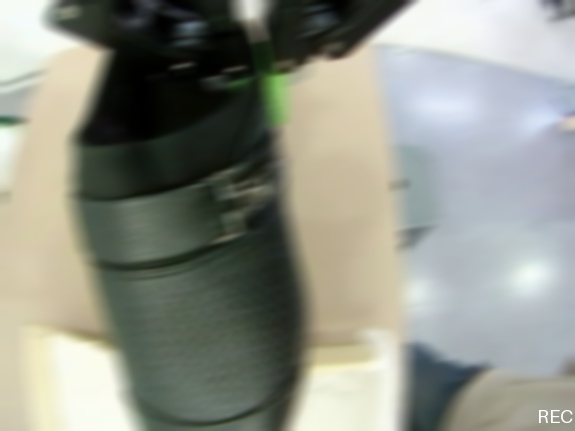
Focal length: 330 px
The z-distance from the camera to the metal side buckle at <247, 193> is 110 millimetres.
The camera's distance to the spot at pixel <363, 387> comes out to 263 millimetres.
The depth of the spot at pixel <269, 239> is 121 millimetres.
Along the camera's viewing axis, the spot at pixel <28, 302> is 350 millimetres out.
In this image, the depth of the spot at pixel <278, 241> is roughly 126 millimetres.
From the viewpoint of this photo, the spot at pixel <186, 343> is 105 millimetres away.
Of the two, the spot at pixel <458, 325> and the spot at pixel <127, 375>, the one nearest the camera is the spot at pixel <127, 375>.
